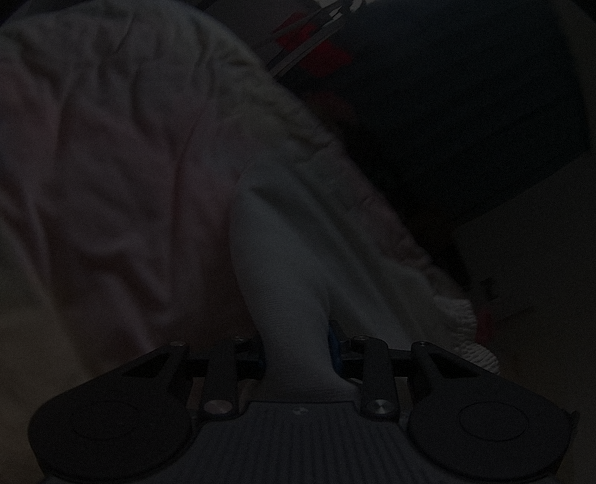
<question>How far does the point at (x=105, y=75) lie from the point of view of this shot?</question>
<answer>16.9 centimetres</answer>
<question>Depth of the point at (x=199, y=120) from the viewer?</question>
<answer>29.6 centimetres</answer>
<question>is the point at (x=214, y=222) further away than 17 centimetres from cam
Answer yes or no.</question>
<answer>yes</answer>
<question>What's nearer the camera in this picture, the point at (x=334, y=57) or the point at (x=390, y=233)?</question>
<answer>the point at (x=390, y=233)</answer>
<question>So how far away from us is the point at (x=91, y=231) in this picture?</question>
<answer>14.2 centimetres</answer>
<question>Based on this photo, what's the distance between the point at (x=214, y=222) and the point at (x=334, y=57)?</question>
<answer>114.2 centimetres</answer>
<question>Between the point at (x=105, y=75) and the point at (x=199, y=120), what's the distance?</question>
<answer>14.1 centimetres</answer>
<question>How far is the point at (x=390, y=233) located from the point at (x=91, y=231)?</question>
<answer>64.4 centimetres</answer>
